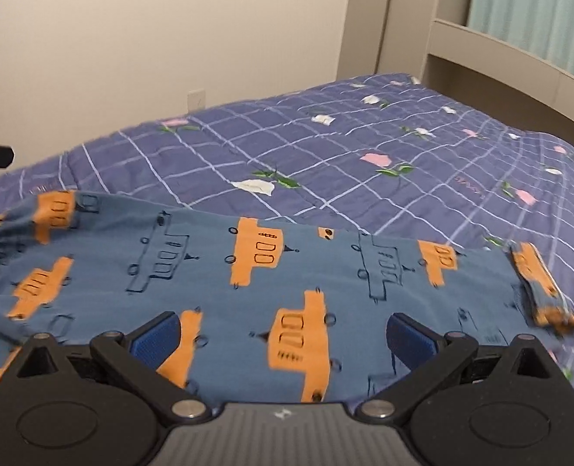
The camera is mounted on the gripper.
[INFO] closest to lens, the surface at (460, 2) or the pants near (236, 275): the pants near (236, 275)
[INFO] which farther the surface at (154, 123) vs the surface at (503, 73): the surface at (503, 73)
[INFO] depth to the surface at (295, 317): 9.3 inches
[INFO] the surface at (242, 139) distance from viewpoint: 18.5 inches
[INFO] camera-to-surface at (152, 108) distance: 46.1 inches
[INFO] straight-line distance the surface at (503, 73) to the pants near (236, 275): 61.6 inches
